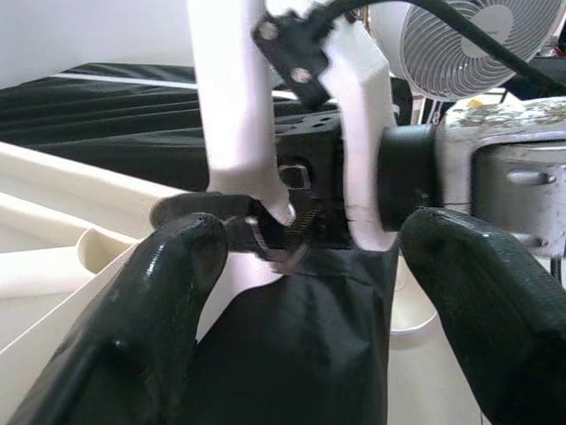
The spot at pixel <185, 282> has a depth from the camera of 74 mm.
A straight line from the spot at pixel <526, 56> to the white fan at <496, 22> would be 81 mm long.
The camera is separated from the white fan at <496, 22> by 481 mm.
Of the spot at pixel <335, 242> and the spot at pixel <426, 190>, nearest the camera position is the spot at pixel <426, 190>.
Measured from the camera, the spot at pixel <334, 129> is 143 mm away.
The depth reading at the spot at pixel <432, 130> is 133 mm.
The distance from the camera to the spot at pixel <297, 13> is 125 mm.
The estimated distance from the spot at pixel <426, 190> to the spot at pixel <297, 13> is 76 mm.
